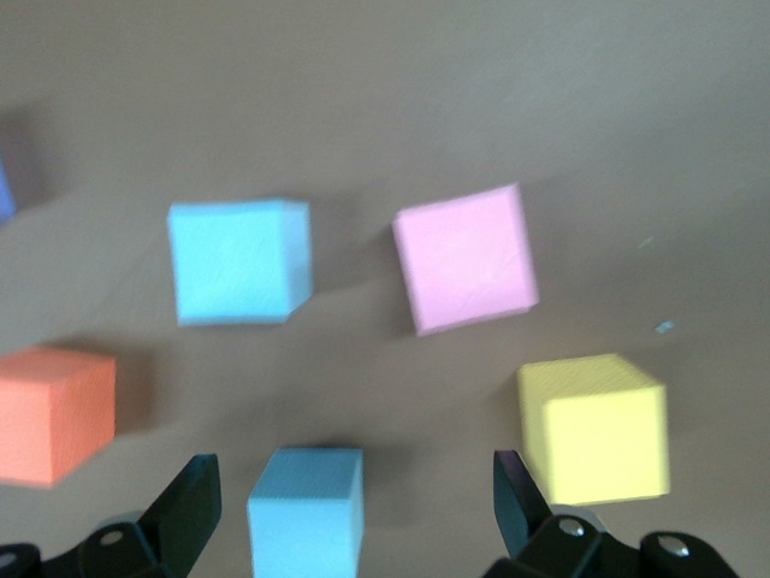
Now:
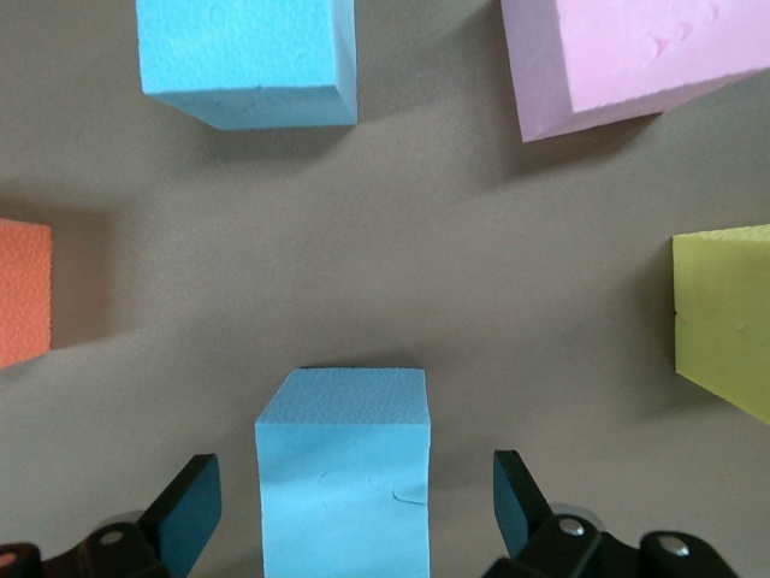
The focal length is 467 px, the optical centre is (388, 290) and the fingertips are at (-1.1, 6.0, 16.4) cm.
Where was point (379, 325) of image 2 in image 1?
[330, 420]
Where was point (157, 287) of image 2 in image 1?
[184, 397]
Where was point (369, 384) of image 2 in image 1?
[322, 464]
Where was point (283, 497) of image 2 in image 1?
[265, 544]
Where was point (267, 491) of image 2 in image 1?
[256, 543]
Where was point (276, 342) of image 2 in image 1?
[263, 430]
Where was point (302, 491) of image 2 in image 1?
[276, 540]
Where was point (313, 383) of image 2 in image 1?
[287, 463]
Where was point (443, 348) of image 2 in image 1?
[373, 435]
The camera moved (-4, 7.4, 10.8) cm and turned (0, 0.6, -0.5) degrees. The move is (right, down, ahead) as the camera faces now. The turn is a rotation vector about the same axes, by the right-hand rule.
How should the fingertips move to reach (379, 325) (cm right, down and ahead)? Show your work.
Match in image 1: (330, 420)
Lens distortion: small
Corrected for the turn = (330, 420) rotated by (0, -0.6, 0.5) degrees = (324, 420)
Shift in y = 420 - 325 = 95 px
Pixels from centre = 420 - 290 = 130 px
Depth = (focal length * move down - pixels from centre * move ahead) / shift = (467 * 7.4 - 130 * 10.8) / 95 = (3455.8 - 1404) / 95 = 2051.8 / 95 = 21.6 cm
Right of the camera = (x - centre x) * depth / focal length = (379 - 388) * 21.6 / 467 = -0.4 cm
Down from the camera = (y - centre y) * depth / focal length = (325 - 290) * 21.6 / 467 = 1.6 cm
From the fingertips = (right, down, depth) - fingertips = (-0.4, 1.6, 21.6) - (-1.1, 6.0, 16.4) = (0.7, -4.4, 5.2) cm
If I closed now, would that point be between the fingertips? no
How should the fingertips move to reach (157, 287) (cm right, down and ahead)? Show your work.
Match in image 1: (184, 397)
Lens distortion: small
Corrected for the turn = (184, 397) rotated by (0, -0.6, 0.5) degrees = (177, 396)
Shift in y = 396 - 287 = 109 px
Pixels from centre = 396 - 290 = 106 px
Depth = (focal length * move down - pixels from centre * move ahead) / shift = (467 * 7.4 - 106 * 10.8) / 109 = (3455.8 - 1144.8) / 109 = 2311 / 109 = 21.2 cm
Right of the camera = (x - centre x) * depth / focal length = (157 - 388) * 21.2 / 467 = -10.5 cm
Down from the camera = (y - centre y) * depth / focal length = (287 - 290) * 21.2 / 467 = -0.1 cm
From the fingertips = (right, down, depth) - fingertips = (-10.5, -0.1, 21.2) - (-1.1, 6.0, 16.4) = (-9.4, -6.1, 4.8) cm
If I closed now, would that point be between the fingertips? no
